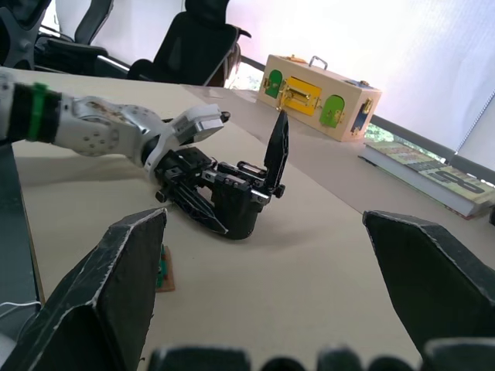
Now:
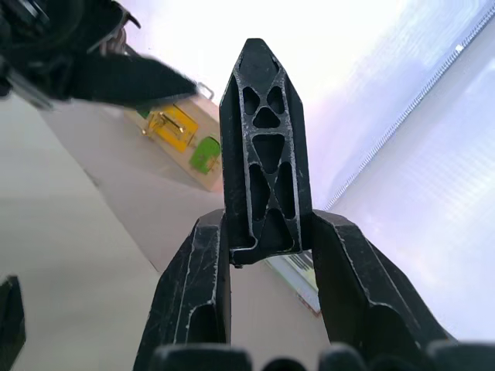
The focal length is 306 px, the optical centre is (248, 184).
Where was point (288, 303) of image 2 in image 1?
[433, 209]
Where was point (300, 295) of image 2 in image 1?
[445, 204]
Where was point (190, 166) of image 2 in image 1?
[320, 124]
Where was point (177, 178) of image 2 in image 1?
[312, 134]
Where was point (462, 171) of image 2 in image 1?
out of view
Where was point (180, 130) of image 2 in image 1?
[306, 97]
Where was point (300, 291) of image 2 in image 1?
[444, 200]
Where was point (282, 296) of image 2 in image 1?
[426, 204]
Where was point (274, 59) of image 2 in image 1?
moved
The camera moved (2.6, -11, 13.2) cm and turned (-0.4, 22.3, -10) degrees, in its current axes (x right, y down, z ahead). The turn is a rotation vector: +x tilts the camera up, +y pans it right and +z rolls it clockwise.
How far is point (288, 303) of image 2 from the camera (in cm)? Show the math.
In image 1: (433, 209)
Lens distortion: small
Without the rotation = (433, 209) rotated by (0.4, -22.3, 10) degrees = (290, 222)
Shift in y = 222 − 303 = -81 px
Pixels from centre = 222 − 184 = 38 px
Depth = (focal length × move down − pixels from centre × move ahead) / shift = (306 × (-11) − 38 × 13.2) / (-81) = (-3366 − 501.6) / (-81) = -3867.6 / (-81) = 47.7 cm
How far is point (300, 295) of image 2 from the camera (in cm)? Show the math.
In image 1: (445, 204)
Lens distortion: small
Without the rotation = (445, 204) rotated by (0.4, -22.3, 10) degrees = (300, 219)
Shift in y = 219 − 295 = -76 px
Pixels from centre = 219 − 184 = 35 px
Depth = (focal length × move down − pixels from centre × move ahead) / shift = (306 × (-11) − 35 × 13.2) / (-76) = (-3366 − 462) / (-76) = -3828 / (-76) = 50.4 cm
